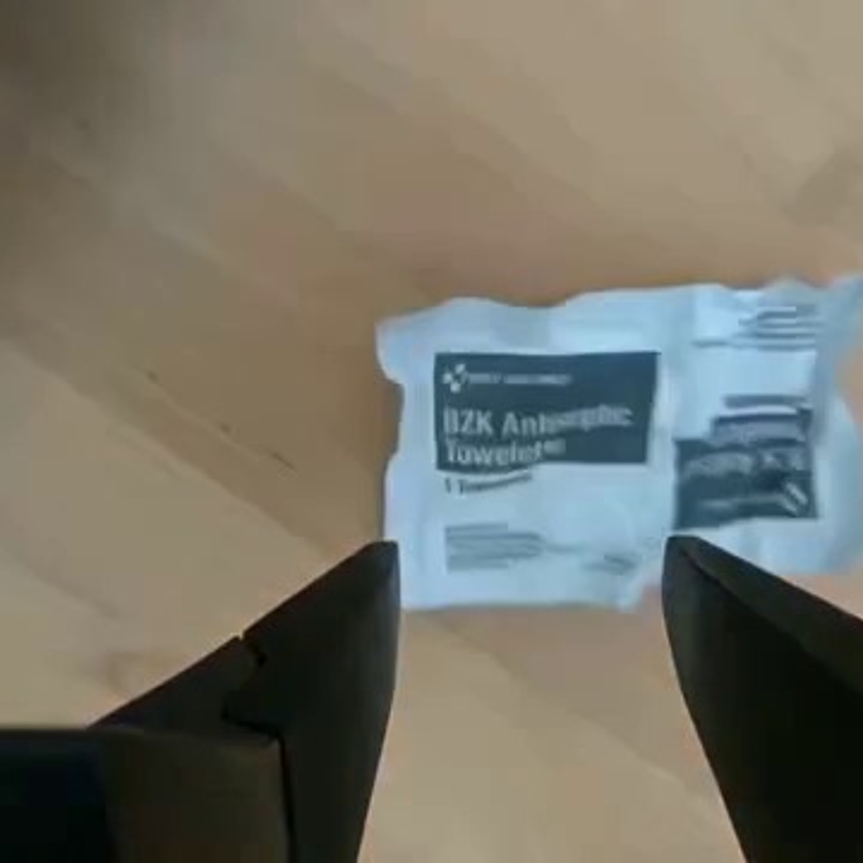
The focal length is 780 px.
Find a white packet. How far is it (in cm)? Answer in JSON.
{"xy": [629, 415], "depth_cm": 13.1}
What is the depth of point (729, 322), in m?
0.13
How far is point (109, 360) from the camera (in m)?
0.13
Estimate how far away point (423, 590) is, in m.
0.14
